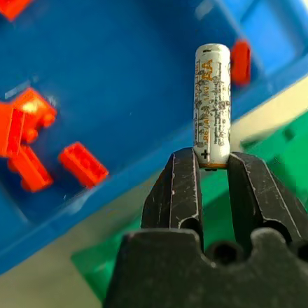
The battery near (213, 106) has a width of 1.5 cm.
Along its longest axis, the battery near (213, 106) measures 5.2 cm.
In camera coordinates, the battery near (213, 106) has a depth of 10.8 cm.
